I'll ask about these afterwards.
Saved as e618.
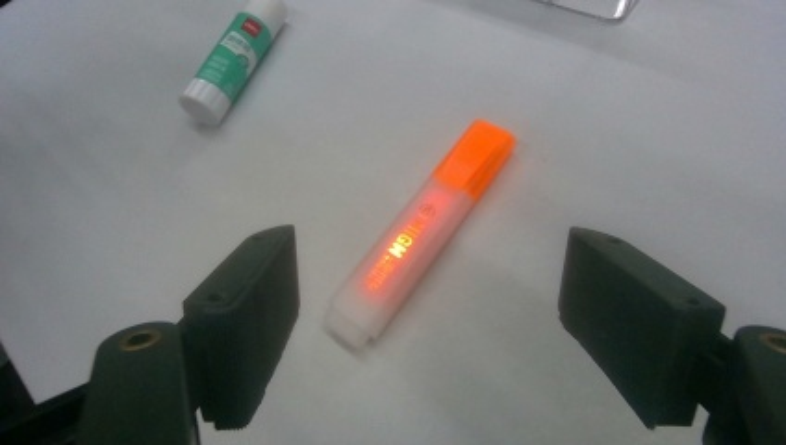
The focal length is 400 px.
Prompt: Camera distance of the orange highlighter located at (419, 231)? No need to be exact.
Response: approximately 17 cm

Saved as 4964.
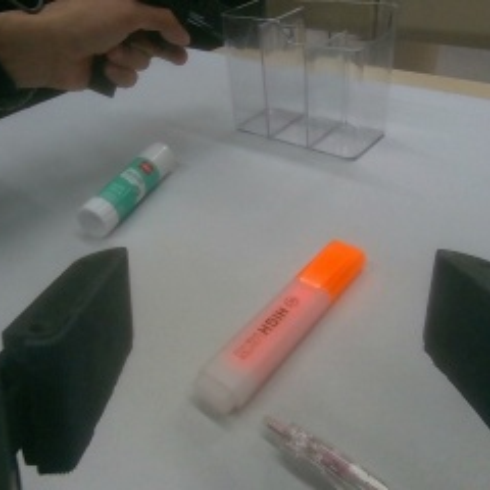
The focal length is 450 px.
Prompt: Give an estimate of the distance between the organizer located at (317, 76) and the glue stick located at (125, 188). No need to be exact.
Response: approximately 16 cm

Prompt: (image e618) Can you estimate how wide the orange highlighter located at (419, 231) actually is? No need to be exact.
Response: approximately 2 cm

